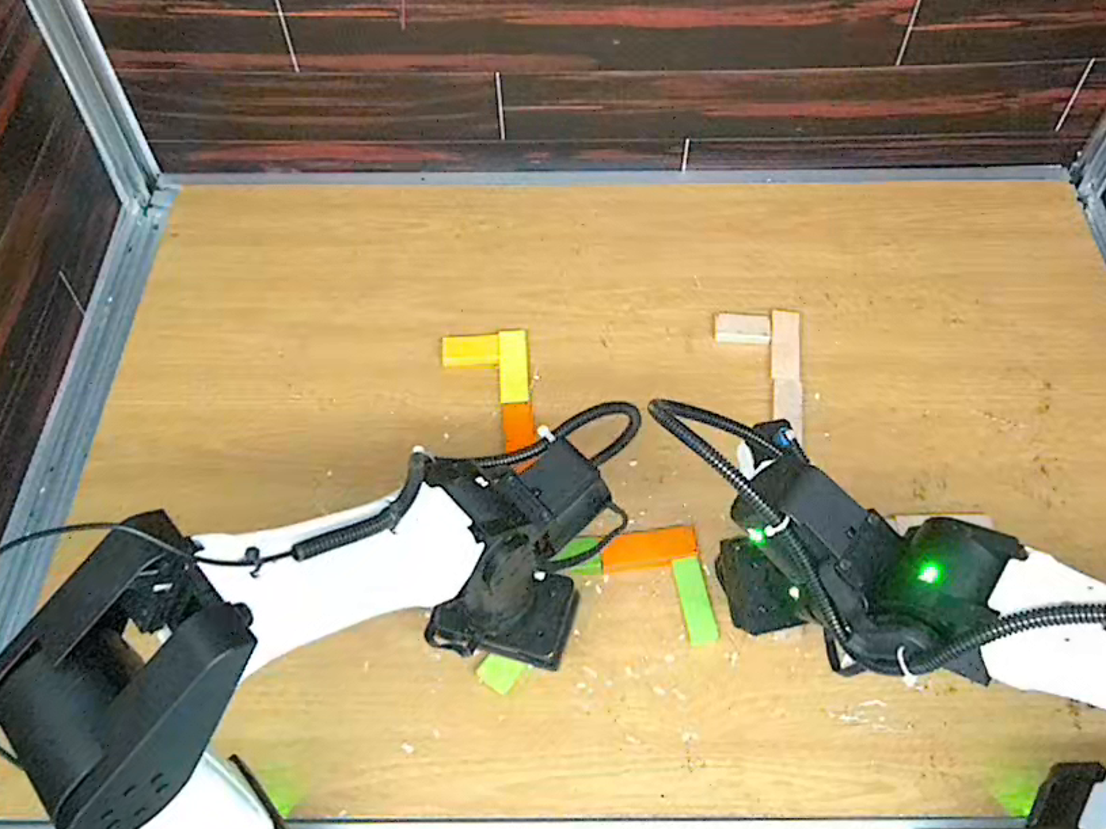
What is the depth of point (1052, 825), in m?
0.659
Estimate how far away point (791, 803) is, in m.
0.793
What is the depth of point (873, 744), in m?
0.822
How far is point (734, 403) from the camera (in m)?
1.033
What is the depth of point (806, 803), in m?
0.792
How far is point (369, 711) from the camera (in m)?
0.836
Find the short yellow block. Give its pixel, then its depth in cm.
(463, 353), 103.5 cm
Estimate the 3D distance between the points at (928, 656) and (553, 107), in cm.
76.4
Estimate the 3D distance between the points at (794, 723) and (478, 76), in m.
0.726
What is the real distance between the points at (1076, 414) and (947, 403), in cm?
13.1
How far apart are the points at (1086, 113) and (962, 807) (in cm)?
78.6
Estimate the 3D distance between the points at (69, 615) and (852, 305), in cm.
84.2
